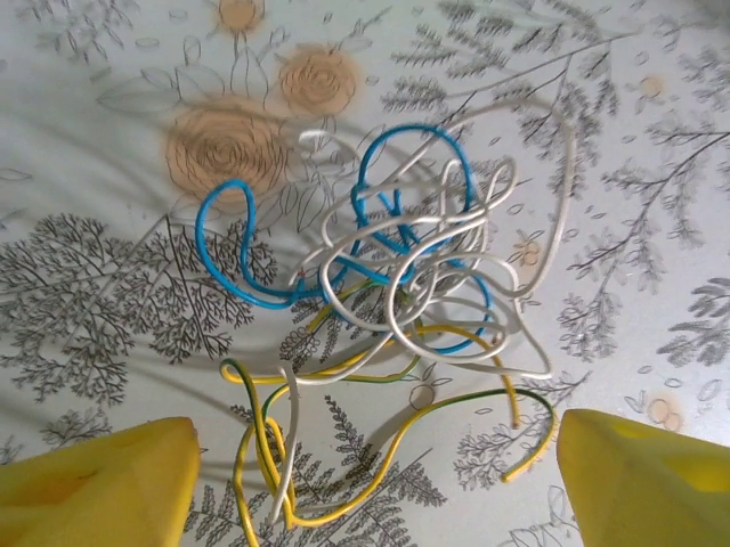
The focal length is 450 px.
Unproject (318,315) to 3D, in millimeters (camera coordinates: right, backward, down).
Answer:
(-16, -142, 13)

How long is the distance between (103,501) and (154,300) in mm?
80

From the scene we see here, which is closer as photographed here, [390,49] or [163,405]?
[163,405]

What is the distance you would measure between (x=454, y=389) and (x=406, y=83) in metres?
0.111

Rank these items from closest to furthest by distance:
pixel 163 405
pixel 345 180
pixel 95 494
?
pixel 95 494
pixel 163 405
pixel 345 180

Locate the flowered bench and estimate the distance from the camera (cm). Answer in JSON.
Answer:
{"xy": [92, 137], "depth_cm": 14.2}

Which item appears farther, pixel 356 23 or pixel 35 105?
pixel 356 23

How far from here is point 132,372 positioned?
0.131 meters

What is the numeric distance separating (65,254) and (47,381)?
3.7 cm

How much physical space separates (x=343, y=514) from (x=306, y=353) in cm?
4.9

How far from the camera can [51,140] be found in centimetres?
14.0

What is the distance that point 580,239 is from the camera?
0.538ft

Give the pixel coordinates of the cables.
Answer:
(399,275)

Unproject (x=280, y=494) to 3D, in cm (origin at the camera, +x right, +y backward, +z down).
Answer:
(-2.5, -12.4, 6.2)

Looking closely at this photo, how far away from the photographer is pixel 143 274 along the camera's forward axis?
137 mm

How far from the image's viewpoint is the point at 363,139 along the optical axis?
15.8 centimetres

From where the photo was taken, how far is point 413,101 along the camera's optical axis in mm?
164

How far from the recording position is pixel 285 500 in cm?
12.6

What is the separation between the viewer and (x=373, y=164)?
0.156 meters
